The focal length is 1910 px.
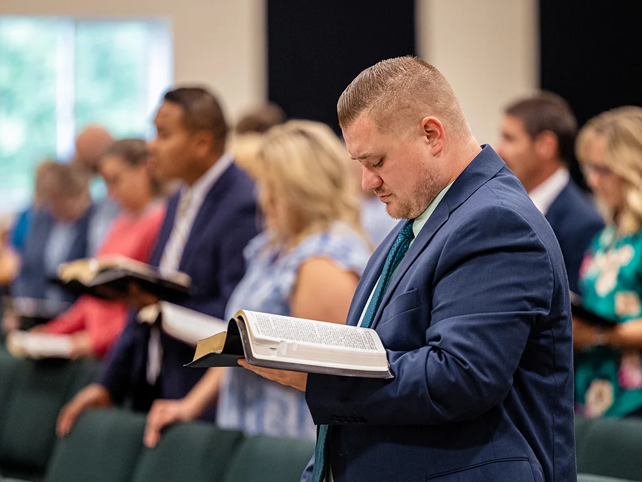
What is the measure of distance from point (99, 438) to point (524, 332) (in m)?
3.09

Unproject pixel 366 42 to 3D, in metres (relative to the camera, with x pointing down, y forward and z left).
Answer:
(-1.80, 17.27, -0.42)

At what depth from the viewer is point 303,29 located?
1761cm

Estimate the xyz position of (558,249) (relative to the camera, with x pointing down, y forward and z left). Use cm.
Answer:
(1, 312, -39)

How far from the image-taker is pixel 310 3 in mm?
17594

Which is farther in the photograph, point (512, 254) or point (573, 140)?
point (573, 140)

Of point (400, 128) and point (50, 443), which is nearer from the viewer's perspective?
point (400, 128)

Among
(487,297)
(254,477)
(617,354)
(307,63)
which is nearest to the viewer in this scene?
(487,297)

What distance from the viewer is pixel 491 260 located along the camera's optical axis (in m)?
2.93

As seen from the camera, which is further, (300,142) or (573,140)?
(573,140)

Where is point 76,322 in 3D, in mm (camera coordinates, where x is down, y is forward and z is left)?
(354, 8309, 1065)

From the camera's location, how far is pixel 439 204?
3.22 metres

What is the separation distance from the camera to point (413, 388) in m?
2.86

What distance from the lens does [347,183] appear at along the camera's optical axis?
554cm

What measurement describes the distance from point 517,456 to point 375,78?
70cm

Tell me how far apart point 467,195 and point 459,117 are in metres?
0.18

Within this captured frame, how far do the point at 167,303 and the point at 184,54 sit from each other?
13.2 m

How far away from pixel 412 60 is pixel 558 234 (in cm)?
336

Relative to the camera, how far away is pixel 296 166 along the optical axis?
5.37 metres

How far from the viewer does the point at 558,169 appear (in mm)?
6980

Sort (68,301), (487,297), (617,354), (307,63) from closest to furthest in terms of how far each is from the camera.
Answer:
(487,297) < (617,354) < (68,301) < (307,63)

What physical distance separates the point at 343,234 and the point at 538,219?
7.86 ft

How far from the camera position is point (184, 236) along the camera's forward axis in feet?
21.0
